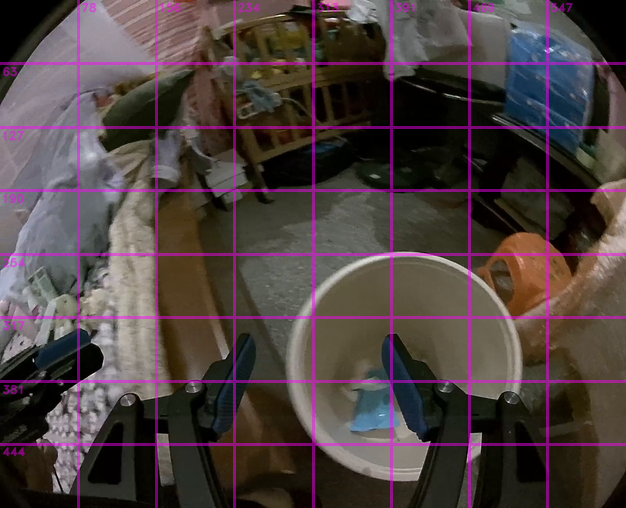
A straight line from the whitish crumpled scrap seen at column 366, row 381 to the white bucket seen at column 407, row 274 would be 8.2 inches long.
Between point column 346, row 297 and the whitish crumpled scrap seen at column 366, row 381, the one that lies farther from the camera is the whitish crumpled scrap seen at column 366, row 381.
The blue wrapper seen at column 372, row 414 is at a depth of 14.7 inches.
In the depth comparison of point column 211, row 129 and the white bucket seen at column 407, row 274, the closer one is the white bucket seen at column 407, row 274.
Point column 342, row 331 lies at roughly 13.6 inches from the camera.
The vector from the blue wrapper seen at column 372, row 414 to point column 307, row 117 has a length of 41.4 inches.
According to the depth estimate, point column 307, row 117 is 33.9 inches from the camera.
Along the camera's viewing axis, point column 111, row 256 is 9.0 inches out.
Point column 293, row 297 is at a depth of 29.0 inches.
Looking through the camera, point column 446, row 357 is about 14.2 inches away.
